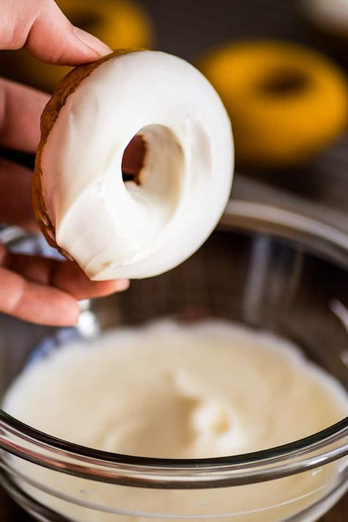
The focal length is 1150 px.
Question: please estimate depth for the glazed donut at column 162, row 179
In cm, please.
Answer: 38.6cm.

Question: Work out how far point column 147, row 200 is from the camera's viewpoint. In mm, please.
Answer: 382mm.

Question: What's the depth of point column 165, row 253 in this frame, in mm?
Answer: 381mm.

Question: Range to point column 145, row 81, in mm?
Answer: 357mm.

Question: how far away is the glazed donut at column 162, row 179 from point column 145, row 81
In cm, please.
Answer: 4.1cm.

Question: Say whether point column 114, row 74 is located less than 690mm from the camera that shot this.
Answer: Yes.

